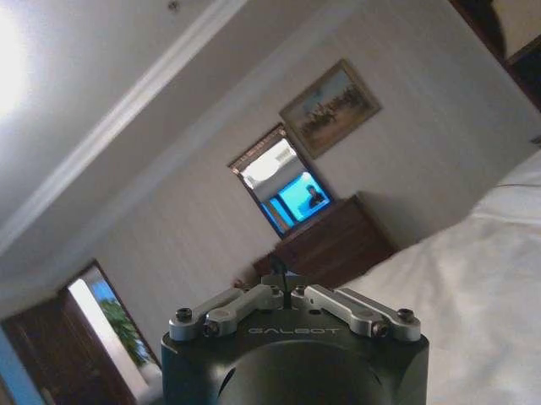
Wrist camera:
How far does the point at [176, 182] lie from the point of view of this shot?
3872 millimeters or so.
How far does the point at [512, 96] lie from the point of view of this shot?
2762 millimeters or so.
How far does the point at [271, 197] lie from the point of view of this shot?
3498 millimeters or so.
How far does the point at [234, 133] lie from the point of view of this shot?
3583 millimeters or so.
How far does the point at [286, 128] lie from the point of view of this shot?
3390 millimeters or so.
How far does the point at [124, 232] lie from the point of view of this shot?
4184 millimeters or so.
